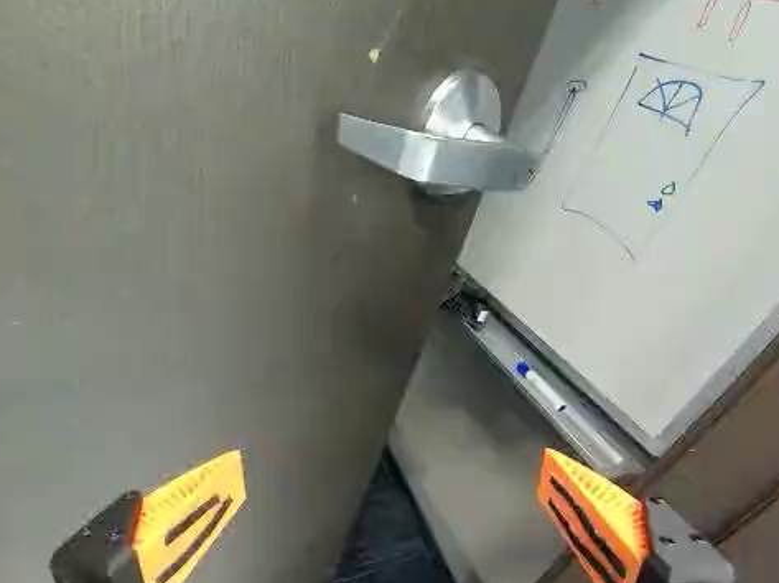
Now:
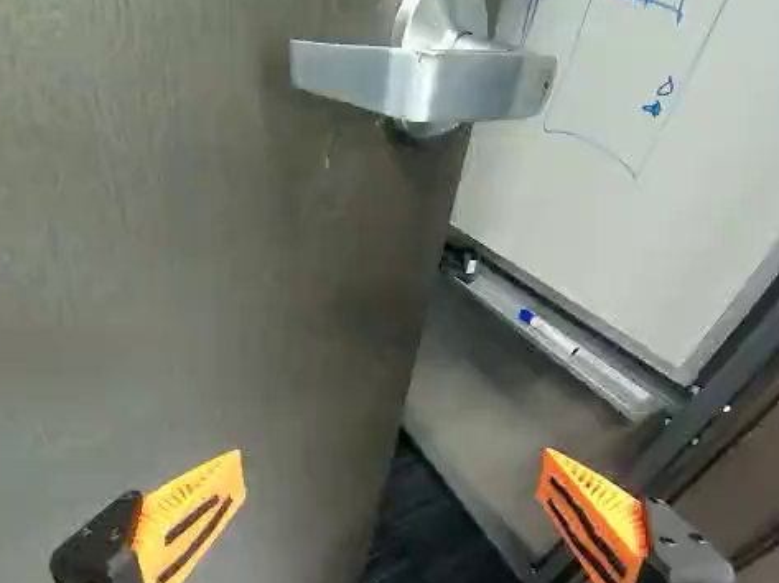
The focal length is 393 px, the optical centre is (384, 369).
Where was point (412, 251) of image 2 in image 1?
[417, 285]
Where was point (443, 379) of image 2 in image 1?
[438, 420]
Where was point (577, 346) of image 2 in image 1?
[564, 404]
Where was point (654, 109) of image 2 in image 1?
[657, 205]
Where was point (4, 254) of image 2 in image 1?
[108, 222]
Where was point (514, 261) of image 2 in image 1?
[520, 318]
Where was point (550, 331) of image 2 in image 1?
[542, 386]
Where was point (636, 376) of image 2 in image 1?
[613, 439]
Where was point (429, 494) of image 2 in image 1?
[406, 530]
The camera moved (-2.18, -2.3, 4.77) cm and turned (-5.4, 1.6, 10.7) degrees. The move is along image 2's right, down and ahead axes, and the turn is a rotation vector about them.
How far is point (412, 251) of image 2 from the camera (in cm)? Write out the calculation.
In image 1: (417, 285)
Lens distortion: small
Corrected for the turn = (417, 285) rotated by (5.4, -1.6, -10.7) degrees = (387, 242)
Shift in x = 387 - 412 = -25 px
Pixels from centre = 387 - 384 = 3 px
Depth = (focal length * move right - pixels from centre * move ahead) / shift = (393 * (-2.18) - 3 * 4.77) / (-25) = (-856.74 - 14.31) / (-25) = -871.05 / (-25) = 34.8 cm
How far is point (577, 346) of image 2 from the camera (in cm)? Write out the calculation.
In image 1: (564, 404)
Lens distortion: small
Corrected for the turn = (564, 404) rotated by (5.4, -1.6, -10.7) degrees = (551, 334)
Shift in x = 551 - 577 = -26 px
Pixels from centre = 551 - 384 = 167 px
Depth = (focal length * move right - pixels from centre * move ahead) / shift = (393 * (-2.18) - 167 * 4.77) / (-26) = (-856.74 - 796.59) / (-26) = -1653.33 / (-26) = 63.6 cm
